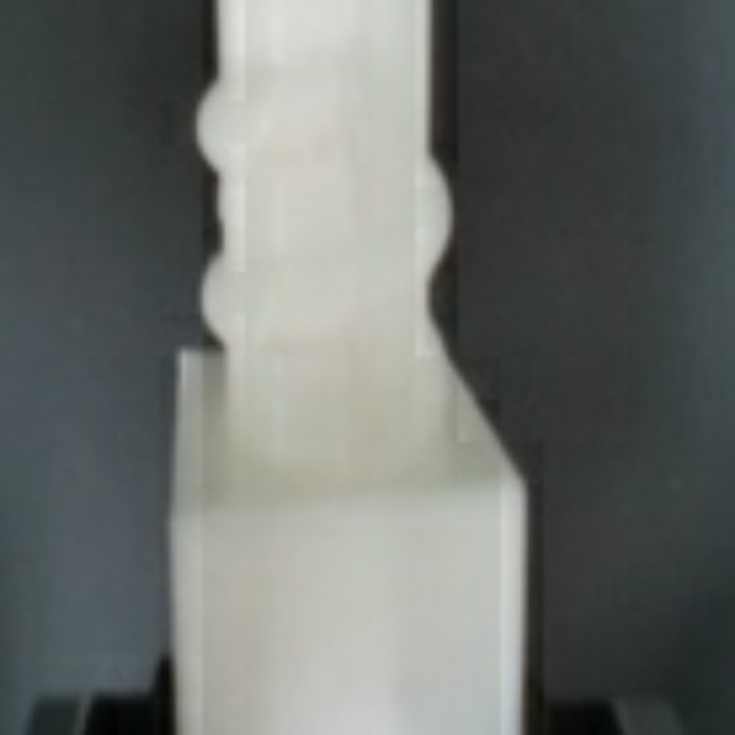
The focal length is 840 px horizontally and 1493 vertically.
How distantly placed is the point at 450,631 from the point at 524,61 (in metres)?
0.043

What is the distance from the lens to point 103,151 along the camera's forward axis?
0.319 feet

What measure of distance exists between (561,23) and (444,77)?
1.3 centimetres

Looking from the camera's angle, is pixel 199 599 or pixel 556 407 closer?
pixel 199 599

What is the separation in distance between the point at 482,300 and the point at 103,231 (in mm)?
46

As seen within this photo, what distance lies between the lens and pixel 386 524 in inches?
2.73

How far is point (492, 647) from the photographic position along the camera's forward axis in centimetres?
7.2

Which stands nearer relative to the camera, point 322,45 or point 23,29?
point 322,45

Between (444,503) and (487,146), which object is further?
(487,146)

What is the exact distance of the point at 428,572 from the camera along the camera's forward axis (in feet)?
0.232

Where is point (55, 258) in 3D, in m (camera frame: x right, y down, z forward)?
(-0.038, -0.007, 0.099)

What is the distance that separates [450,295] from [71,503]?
50 millimetres

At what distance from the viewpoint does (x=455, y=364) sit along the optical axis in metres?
0.103

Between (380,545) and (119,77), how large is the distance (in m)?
0.049

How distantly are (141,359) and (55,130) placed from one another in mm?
18

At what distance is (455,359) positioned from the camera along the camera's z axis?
4.06 inches

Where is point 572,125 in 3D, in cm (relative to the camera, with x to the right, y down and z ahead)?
(2.4, -1.6, 9.9)

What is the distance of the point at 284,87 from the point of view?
7.0cm

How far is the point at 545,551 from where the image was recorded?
107 mm

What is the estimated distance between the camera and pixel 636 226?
10.1 cm

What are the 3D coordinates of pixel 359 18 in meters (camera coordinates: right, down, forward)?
(-0.001, -0.017, 0.071)
